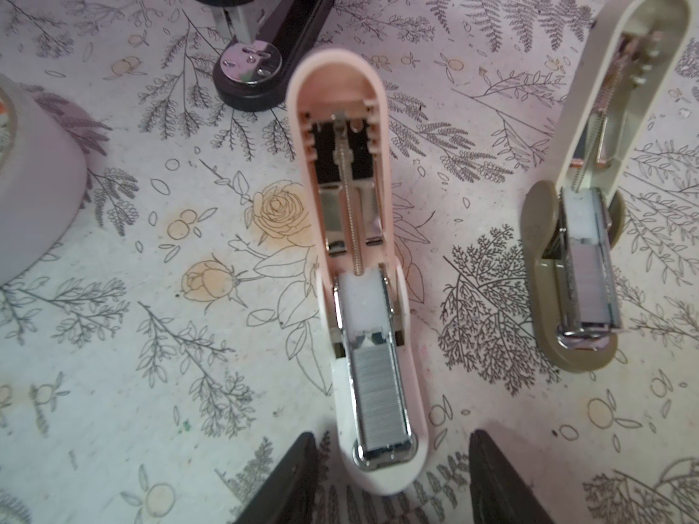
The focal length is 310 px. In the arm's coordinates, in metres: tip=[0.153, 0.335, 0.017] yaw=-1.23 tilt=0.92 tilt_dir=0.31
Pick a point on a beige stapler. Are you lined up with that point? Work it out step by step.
Beige stapler: pixel (580, 270)
Where the gripper would land, going straight down: (389, 449)
Gap right in the image ≈ 0.067 m
Gap up in the image ≈ 0.052 m
Image right, in the arm's axes = (cos(yaw), sin(yaw)) = (cos(-1.23), sin(-1.23)) = (0.334, -0.942)
Image up, in the arm's axes = (-sin(yaw), cos(yaw)) = (0.942, 0.334)
Move = gap right · image right + gap up · image up = 0.067 · (0.334, -0.942) + 0.052 · (0.942, 0.334) = (0.071, -0.046) m
Target = tip + move = (0.153, 0.335) + (0.071, -0.046) = (0.224, 0.289) m
Length of the move = √(0.071² + (-0.046)²) = 0.085 m
Lined up (within 0.02 m)? 0.085 ≥ 0.02, so no
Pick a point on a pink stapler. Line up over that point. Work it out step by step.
Pink stapler: pixel (363, 270)
Where the gripper would land, going straight down: (389, 449)
Gap right in the image ≈ -0.008 m
Gap up in the image ≈ 0.049 m
Image right, in the arm's axes = (cos(yaw), sin(yaw)) = (cos(-1.23), sin(-1.23)) = (0.334, -0.942)
Image up, in the arm's axes = (-sin(yaw), cos(yaw)) = (0.942, 0.334)
Move = gap right · image right + gap up · image up = -0.008 · (0.334, -0.942) + 0.049 · (0.942, 0.334) = (0.043, 0.024) m
Target = tip + move = (0.153, 0.335) + (0.043, 0.024) = (0.196, 0.359) m
Length of the move = √(0.043² + 0.024²) = 0.049 m
Lined up before the move (within 0.02 m)? 0.049 ≥ 0.02, so no
